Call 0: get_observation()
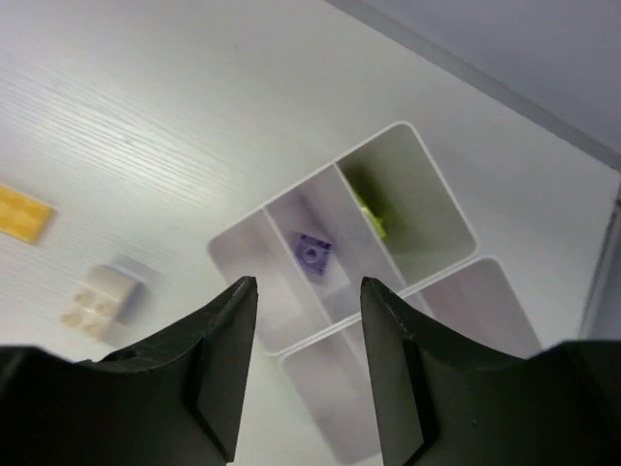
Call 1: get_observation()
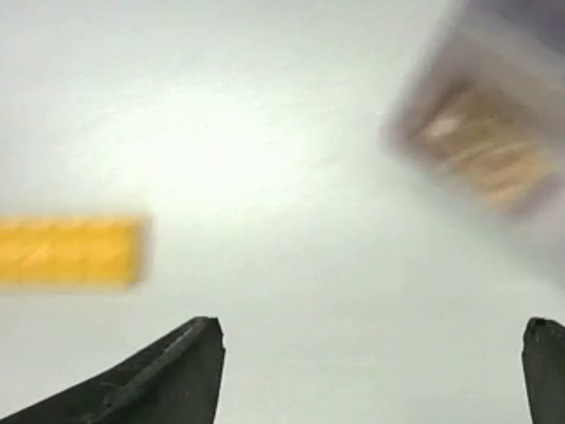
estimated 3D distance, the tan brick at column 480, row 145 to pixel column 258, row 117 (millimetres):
108
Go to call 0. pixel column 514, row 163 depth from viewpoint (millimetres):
401
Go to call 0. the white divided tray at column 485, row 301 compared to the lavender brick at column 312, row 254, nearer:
white divided tray
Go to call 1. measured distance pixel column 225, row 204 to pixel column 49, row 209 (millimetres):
90
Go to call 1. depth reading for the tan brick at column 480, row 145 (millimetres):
276
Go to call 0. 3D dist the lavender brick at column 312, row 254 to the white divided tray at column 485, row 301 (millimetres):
139
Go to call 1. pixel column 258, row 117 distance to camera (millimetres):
329
